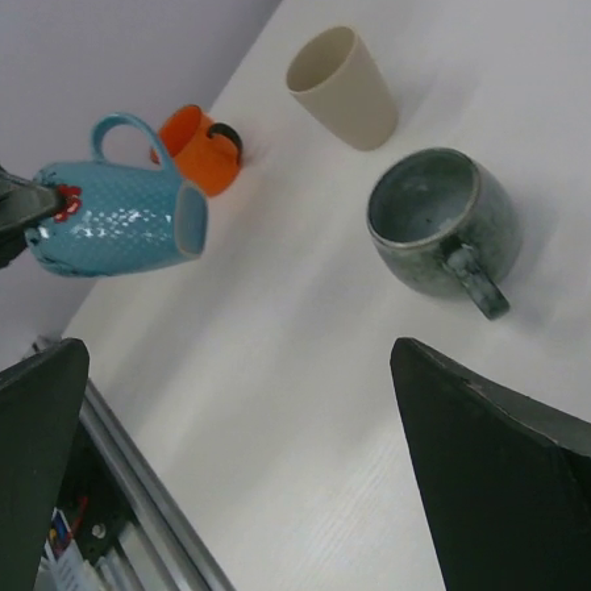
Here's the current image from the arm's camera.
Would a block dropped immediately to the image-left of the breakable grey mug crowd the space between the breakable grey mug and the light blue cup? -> Yes
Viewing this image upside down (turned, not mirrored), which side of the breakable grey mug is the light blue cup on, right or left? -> Right
